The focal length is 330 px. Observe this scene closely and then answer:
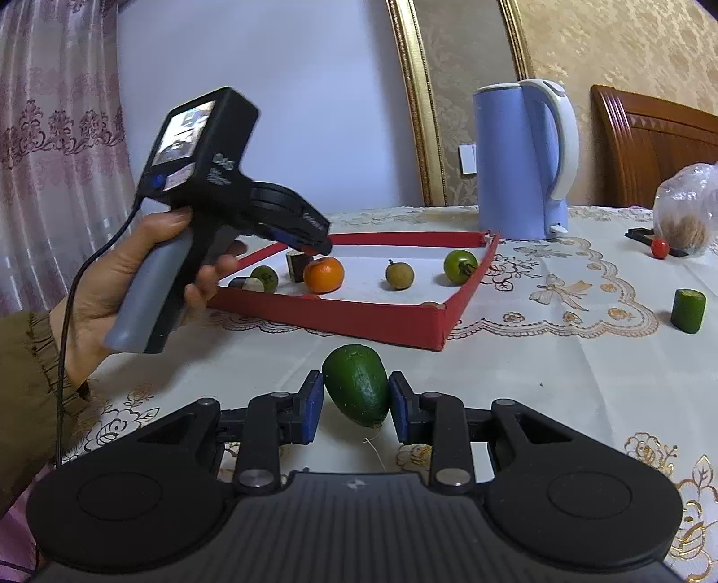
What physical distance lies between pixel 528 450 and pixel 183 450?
7.5 cm

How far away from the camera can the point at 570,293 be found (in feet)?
0.875

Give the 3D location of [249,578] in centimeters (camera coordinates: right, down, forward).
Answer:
(-1.5, 3.8, 3.2)

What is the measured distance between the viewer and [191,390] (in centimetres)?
23.3

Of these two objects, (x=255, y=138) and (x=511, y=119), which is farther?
(x=255, y=138)

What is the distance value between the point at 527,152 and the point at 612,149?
71.6 cm

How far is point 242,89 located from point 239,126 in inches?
43.74

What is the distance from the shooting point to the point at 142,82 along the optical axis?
102.6 centimetres

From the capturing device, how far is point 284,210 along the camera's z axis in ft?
0.713

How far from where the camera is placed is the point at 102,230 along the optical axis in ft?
3.657

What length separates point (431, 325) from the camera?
22.4cm

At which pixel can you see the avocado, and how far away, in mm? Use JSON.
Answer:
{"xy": [357, 385], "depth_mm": 130}

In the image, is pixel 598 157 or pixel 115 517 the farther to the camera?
pixel 598 157

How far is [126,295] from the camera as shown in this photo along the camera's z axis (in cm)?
18.1

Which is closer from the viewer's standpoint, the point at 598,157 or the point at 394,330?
the point at 394,330

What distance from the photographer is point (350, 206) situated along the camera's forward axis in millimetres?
1124

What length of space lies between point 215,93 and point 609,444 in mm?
306

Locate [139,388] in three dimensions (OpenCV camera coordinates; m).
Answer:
(-0.189, 0.078, 0.243)
